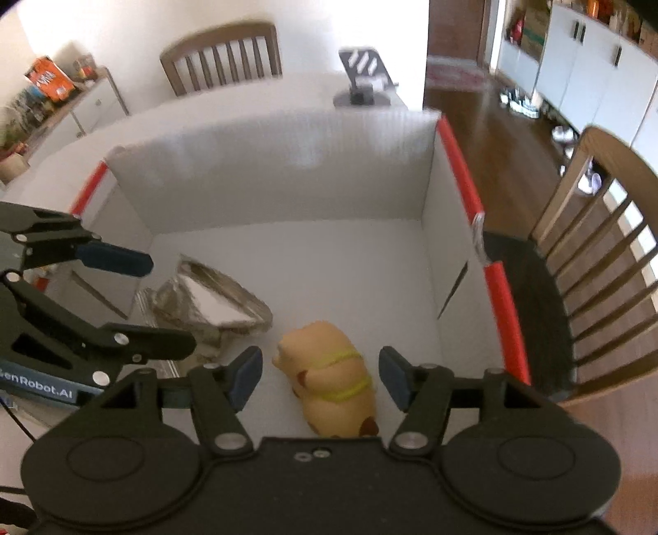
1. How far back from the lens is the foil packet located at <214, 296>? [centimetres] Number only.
20.5
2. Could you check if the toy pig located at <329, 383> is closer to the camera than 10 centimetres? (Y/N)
N
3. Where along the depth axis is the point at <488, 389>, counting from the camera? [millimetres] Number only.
72
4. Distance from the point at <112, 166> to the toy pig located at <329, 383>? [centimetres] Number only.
25.0
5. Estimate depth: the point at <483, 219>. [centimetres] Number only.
13.4
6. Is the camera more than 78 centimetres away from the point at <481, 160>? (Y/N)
Y
